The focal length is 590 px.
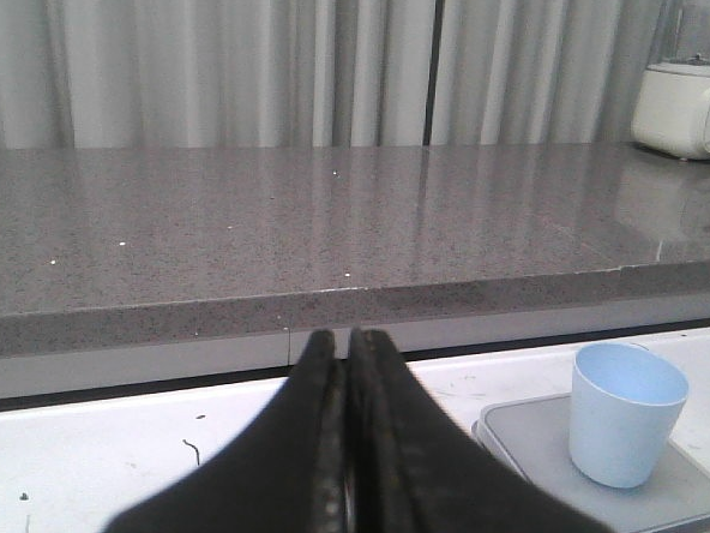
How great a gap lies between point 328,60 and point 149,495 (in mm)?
866

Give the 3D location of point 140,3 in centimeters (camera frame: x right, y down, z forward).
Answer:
(-37.4, -46.0, 101.5)

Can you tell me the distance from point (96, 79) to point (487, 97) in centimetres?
75.8

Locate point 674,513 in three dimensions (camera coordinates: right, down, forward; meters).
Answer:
(0.221, 0.170, 0.420)

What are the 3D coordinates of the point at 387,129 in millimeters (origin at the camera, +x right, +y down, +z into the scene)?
(69, -287, 1216)

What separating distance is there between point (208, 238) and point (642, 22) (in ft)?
3.537

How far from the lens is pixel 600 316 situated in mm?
697

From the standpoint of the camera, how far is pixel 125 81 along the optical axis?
1050mm

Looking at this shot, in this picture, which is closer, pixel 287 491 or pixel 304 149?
pixel 287 491

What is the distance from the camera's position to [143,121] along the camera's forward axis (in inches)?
43.27

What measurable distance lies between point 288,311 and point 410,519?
516 millimetres

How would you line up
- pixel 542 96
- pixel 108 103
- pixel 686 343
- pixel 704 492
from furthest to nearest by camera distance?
1. pixel 542 96
2. pixel 108 103
3. pixel 686 343
4. pixel 704 492

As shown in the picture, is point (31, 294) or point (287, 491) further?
point (31, 294)

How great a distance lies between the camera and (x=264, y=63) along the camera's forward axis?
42.38 inches

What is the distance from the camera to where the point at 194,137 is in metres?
1.099

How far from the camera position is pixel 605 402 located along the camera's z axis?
40.3cm

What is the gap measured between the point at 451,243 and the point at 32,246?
0.473m

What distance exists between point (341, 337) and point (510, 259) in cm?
21.7

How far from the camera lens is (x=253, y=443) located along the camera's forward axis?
0.256ft

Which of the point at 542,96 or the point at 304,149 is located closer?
the point at 304,149

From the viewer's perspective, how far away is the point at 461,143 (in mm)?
1260

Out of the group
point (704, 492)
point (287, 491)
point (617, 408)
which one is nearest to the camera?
point (287, 491)

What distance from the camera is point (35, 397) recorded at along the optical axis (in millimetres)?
556
